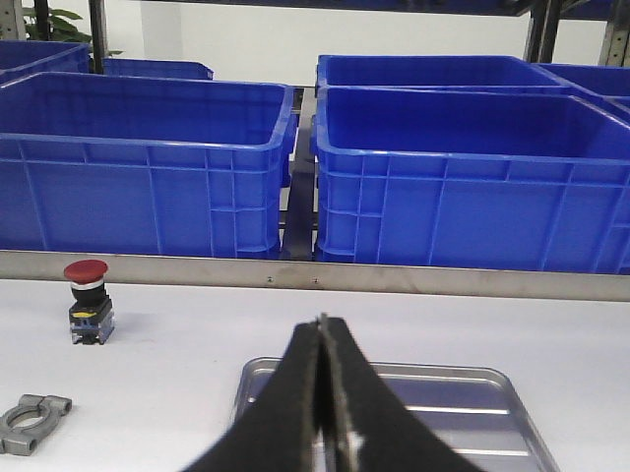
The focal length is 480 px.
1. Quick one: gripper-relative move to the tray at pixel x=471, y=407, all three components in cm? Roughly is fine.
Shift 13 centimetres to the right, 21 centimetres down and 23 centimetres forward.
